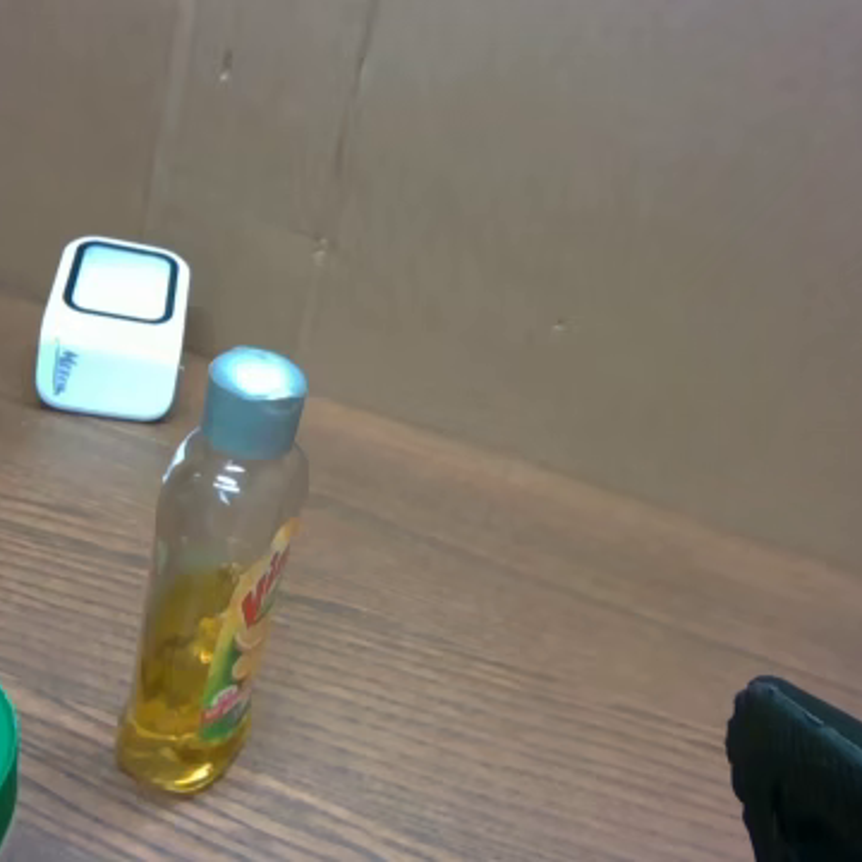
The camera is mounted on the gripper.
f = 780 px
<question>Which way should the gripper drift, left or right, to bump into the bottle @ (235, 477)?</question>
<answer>Left.</answer>
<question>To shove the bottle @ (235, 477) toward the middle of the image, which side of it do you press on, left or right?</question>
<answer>Left.</answer>
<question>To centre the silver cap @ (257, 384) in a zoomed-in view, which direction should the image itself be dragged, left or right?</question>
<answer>Right.</answer>
